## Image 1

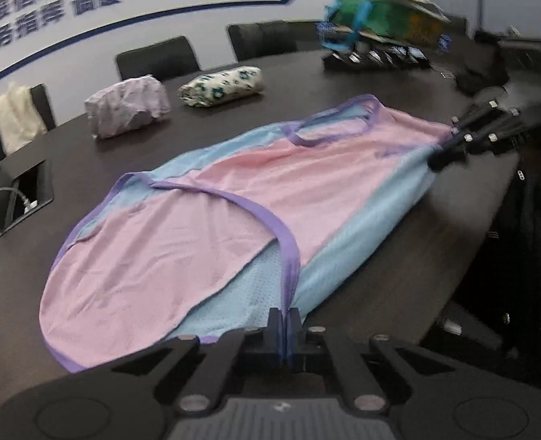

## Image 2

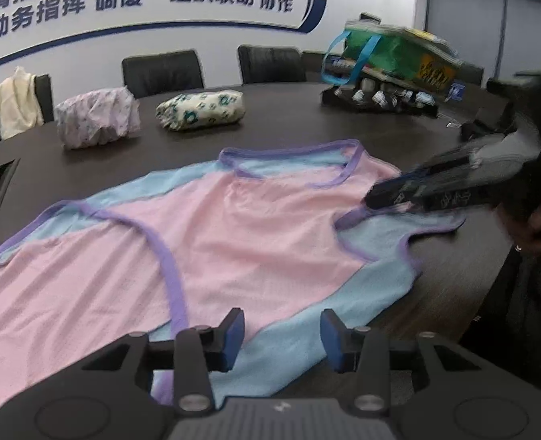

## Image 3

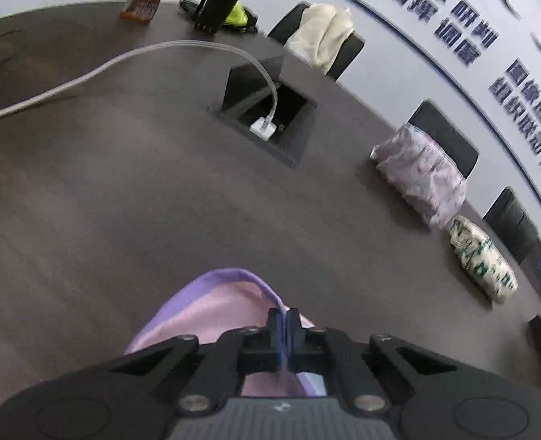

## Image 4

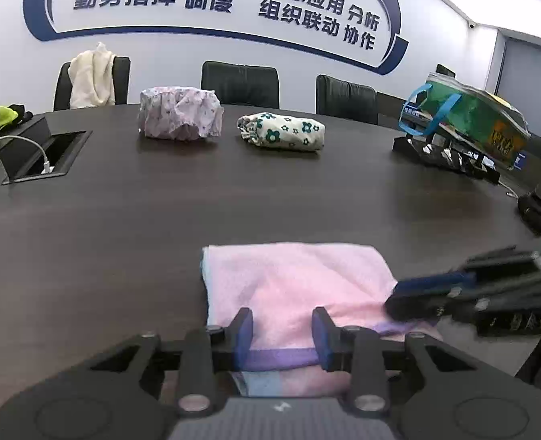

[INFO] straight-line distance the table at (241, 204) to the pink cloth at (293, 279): 18.5 cm.
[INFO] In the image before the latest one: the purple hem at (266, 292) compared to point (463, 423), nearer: Point (463, 423).
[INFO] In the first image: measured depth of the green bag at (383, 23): 69.2 cm.
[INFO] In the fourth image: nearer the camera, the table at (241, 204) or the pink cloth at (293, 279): The pink cloth.
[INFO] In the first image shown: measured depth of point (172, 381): 6.9 cm.
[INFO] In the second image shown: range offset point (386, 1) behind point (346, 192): 307.6 cm.
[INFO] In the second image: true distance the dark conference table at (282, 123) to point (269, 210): 39.2 cm.
